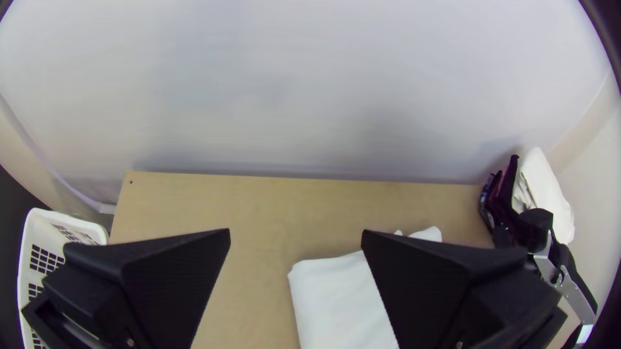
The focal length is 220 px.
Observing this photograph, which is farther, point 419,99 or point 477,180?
point 477,180

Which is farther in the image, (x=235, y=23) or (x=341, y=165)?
(x=341, y=165)

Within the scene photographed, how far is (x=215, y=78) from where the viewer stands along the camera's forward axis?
29.6 centimetres

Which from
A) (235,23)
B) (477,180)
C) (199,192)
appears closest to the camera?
(235,23)

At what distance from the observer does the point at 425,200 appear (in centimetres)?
46.2

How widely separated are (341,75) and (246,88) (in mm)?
147

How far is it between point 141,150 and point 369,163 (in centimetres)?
53.0

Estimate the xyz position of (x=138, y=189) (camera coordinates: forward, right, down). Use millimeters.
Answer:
(385, -329, 23)

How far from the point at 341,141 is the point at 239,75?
0.791 feet

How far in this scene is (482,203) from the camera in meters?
0.453

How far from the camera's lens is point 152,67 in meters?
0.254

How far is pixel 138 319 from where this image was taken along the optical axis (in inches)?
1.54

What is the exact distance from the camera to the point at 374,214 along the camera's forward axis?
427 mm

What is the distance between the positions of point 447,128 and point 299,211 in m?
0.374

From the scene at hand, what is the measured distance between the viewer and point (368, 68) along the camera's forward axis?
0.969 ft

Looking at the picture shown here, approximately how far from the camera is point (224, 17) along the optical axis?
8.42 inches

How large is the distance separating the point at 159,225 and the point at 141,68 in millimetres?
278

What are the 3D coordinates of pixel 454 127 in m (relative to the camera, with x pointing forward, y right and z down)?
(0.404, 0.363, -0.117)

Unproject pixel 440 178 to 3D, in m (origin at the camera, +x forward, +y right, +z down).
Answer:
(0.589, 0.454, -0.002)

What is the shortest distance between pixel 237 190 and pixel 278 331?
26.5cm

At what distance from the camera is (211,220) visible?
0.380 metres

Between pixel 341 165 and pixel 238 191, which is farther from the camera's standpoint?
pixel 341 165

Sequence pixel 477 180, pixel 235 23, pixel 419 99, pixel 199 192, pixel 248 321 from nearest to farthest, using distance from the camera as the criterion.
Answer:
pixel 235 23
pixel 248 321
pixel 419 99
pixel 199 192
pixel 477 180
